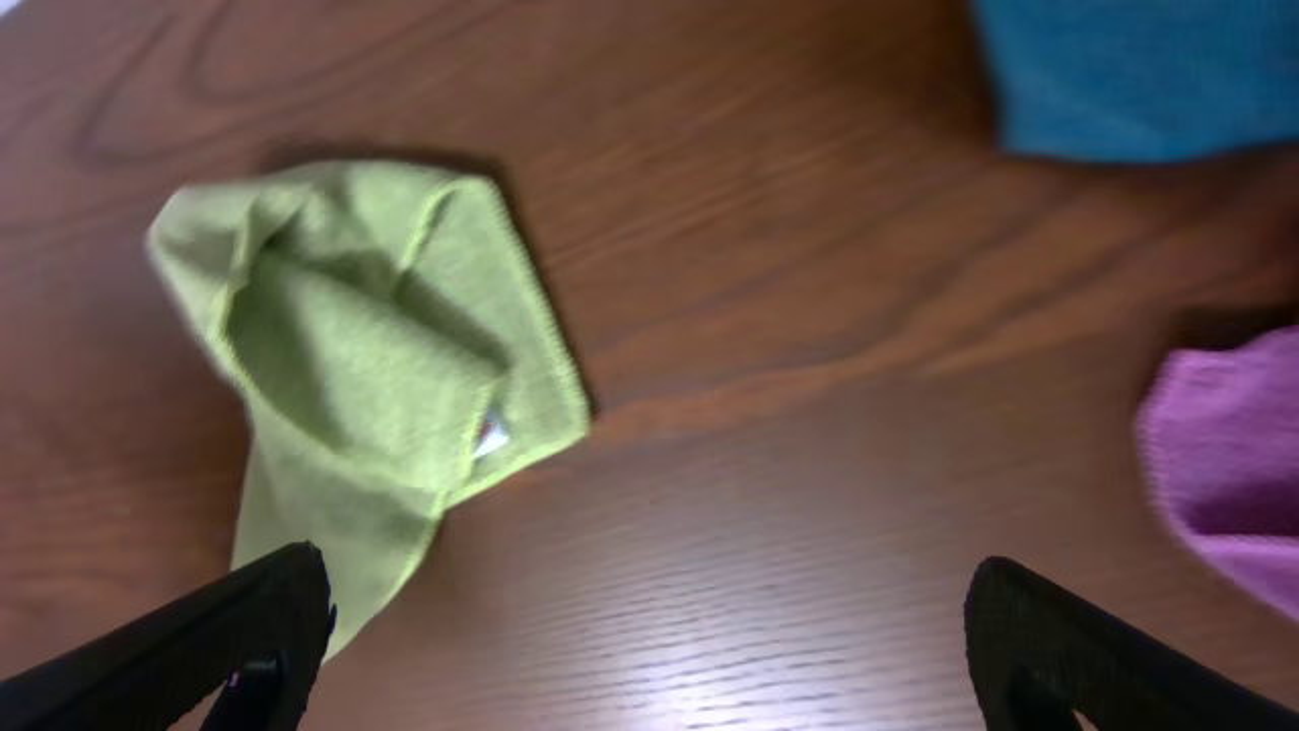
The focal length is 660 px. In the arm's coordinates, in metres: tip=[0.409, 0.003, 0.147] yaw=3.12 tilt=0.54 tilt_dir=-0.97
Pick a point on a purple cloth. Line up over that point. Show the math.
Purple cloth: at (1220, 413)
Spot straight below the gripper: (787, 459)
Offset right in the picture ≈ 0.127 m
Offset up in the picture ≈ 0.021 m
Picture right, in the arm's axes = (cos(yaw), sin(yaw)) = (cos(3.12), sin(3.12)) = (-1.000, 0.022)
Picture up, in the arm's axes = (-sin(yaw), cos(yaw)) = (-0.022, -1.000)
Move = offset right × picture right + offset up × picture up = 0.127 × (-1.000, 0.022) + 0.021 × (-0.022, -1.000) = (-0.127, -0.018) m
Target = tip + move = (0.409, 0.003) + (-0.127, -0.018) = (0.282, -0.015) m
Distance to move = √((-0.127)² + (-0.018)²) = 0.128 m
Lined up to begin with (within 0.02 m)? 0.128 ≥ 0.02, so no
